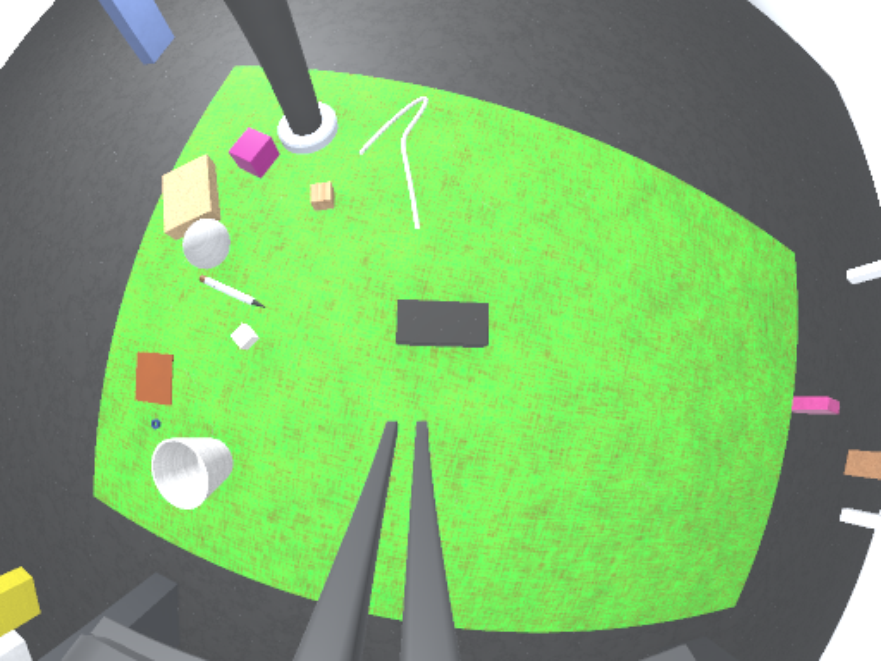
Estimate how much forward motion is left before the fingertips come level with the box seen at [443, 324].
27.3 cm.
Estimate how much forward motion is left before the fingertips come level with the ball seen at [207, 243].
26.3 cm.
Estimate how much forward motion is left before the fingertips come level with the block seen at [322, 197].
32.2 cm.
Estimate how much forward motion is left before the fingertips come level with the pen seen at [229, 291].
29.6 cm.
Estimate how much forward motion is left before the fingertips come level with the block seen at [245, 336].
26.9 cm.
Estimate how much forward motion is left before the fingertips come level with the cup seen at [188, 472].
20.5 cm.
